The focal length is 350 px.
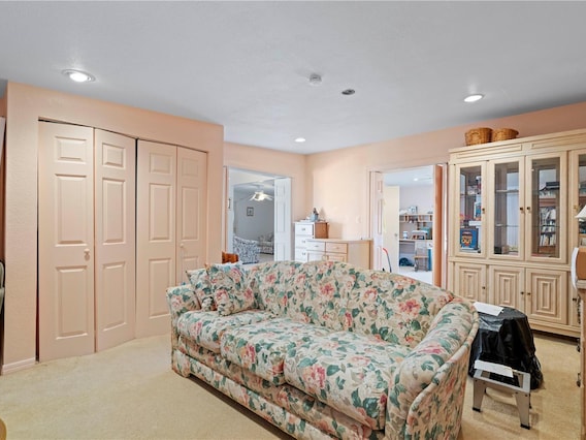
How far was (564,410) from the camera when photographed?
2.12 meters

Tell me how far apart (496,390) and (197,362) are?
2.15 m

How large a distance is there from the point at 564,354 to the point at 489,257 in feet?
3.55

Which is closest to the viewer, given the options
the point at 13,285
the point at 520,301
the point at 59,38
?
the point at 59,38

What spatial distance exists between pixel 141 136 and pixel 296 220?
9.78 feet

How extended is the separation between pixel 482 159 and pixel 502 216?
2.13ft

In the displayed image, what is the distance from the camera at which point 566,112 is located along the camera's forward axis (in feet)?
11.1

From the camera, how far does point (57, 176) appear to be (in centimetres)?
308

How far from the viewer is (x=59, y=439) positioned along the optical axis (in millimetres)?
1967

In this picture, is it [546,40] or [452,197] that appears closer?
[546,40]

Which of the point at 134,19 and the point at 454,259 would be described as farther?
the point at 454,259

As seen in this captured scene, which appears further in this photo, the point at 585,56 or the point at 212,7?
the point at 585,56

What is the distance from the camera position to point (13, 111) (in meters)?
2.88

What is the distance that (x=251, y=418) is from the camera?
215 cm

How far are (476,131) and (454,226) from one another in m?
1.08

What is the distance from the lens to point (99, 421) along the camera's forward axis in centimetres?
213

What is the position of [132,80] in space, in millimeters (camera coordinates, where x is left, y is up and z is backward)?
(1285, 1123, -2842)

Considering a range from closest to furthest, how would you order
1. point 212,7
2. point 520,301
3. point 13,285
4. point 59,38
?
1. point 212,7
2. point 59,38
3. point 13,285
4. point 520,301

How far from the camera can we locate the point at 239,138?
483 centimetres

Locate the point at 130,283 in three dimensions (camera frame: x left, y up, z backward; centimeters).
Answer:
(163, -64, -355)

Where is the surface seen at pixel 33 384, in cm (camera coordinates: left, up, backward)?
(191, -121, -263)

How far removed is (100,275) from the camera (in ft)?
10.9

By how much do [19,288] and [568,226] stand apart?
4.89m
